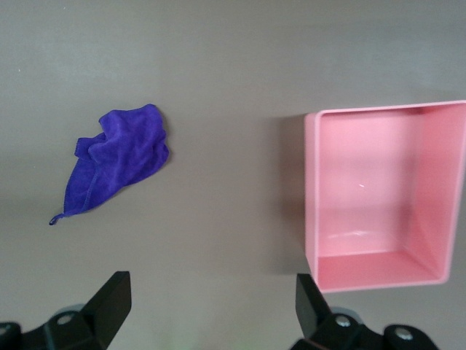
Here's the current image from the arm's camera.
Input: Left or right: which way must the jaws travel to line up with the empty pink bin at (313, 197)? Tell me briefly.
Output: Hmm, right.
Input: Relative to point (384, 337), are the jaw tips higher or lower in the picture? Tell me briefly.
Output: In the picture, the jaw tips appear higher than point (384, 337).
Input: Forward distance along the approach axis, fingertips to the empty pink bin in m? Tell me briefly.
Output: Estimated 0.32 metres.
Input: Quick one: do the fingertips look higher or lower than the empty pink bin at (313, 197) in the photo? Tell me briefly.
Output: In the photo, the fingertips appear lower than the empty pink bin at (313, 197).
